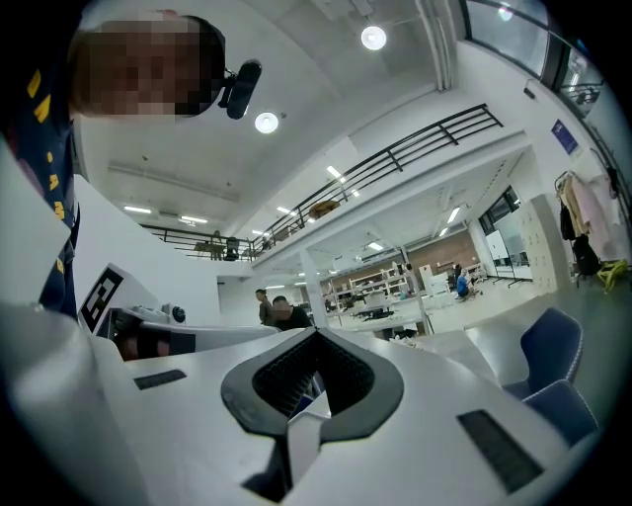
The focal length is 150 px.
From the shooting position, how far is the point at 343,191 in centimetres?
314.3

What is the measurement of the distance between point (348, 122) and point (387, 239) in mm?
3749

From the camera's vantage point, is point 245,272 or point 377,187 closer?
point 377,187

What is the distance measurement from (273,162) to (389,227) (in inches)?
166.66

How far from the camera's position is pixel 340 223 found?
2.968 meters

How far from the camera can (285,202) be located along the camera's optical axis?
21.359ft

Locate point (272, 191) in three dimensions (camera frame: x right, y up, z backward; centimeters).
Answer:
(-147.7, 226.8, -464.7)

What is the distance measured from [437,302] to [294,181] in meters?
6.787

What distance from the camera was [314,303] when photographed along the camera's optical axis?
10.726 ft

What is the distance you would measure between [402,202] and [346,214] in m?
1.080

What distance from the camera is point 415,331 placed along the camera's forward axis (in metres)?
2.265

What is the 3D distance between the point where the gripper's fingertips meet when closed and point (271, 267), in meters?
4.664

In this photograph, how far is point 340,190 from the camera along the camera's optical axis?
3504mm

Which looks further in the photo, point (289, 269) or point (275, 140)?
point (289, 269)

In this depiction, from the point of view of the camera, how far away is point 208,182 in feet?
14.988

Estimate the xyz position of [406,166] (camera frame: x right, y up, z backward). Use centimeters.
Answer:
(176.6, 179.8, -237.0)

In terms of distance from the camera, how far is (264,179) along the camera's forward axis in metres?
4.701

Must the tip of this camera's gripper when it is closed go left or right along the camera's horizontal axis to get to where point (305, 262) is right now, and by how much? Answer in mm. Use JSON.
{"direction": "left", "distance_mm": 236}

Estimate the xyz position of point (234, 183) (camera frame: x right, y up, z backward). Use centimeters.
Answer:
(-317.1, 293.3, -501.4)

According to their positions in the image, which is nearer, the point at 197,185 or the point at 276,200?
the point at 197,185

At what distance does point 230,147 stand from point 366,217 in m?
4.697

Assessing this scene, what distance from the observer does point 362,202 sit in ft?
8.505

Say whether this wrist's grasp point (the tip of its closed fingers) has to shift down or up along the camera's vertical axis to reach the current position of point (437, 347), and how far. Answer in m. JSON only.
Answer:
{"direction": "down", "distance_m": 0.423}

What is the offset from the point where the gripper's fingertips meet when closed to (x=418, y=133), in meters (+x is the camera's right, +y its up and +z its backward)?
(2.061, 2.557, -2.003)

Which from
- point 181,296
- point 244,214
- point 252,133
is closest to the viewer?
point 181,296

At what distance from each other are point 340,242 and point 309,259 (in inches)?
53.88

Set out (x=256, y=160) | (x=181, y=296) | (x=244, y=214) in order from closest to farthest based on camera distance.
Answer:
(x=181, y=296), (x=256, y=160), (x=244, y=214)
